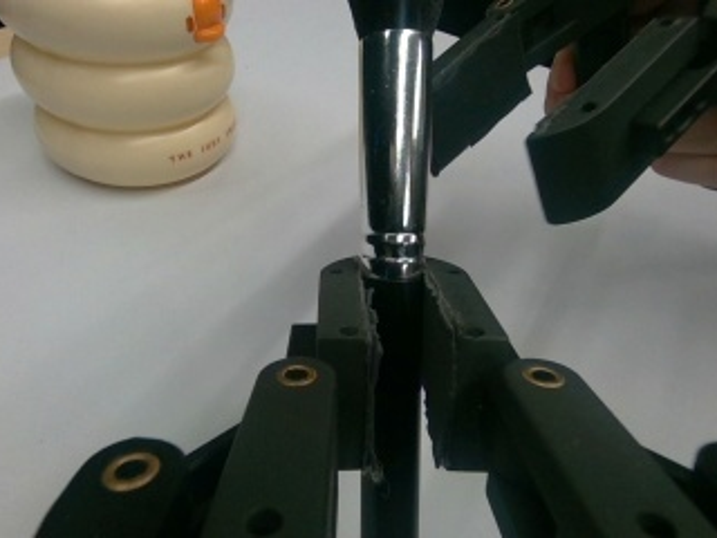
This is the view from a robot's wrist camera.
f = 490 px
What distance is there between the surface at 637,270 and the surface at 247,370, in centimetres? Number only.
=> 21.2
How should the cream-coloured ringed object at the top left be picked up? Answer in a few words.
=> Gently, around its rounded sides
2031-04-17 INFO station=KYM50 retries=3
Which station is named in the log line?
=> KYM50
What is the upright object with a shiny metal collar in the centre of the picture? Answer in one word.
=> Brush
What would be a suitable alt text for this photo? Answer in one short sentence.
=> A dark gripper holds a brush upright near a cream-coloured ringed object on a white surface.
